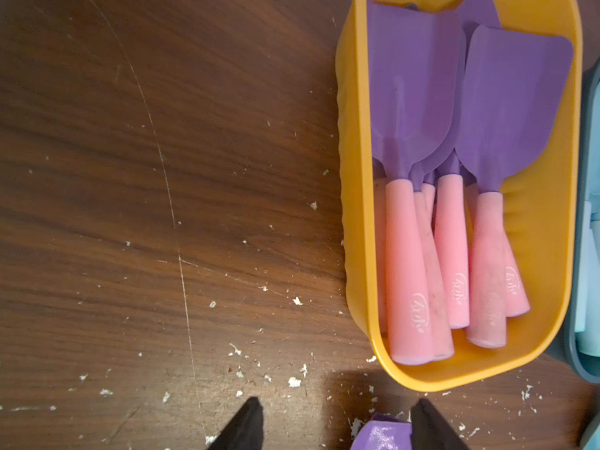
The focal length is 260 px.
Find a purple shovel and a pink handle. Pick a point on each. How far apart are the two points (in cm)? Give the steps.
Purple shovel: pixel (413, 39), depth: about 17.2 cm
Pink handle: pixel (408, 319), depth: about 16.0 cm
Gap across the image: about 16.8 cm
Depth gap = 17.2 - 16.0 = 1.2 cm
Total distance = sqrt(gap across the image^2 + depth gap^2) = sqrt(16.8^2 + 1.2^2) = 16.8 cm
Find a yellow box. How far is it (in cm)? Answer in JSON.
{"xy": [541, 190], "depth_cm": 19.4}
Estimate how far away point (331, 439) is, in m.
0.213
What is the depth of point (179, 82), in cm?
16.1
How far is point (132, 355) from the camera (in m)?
0.163
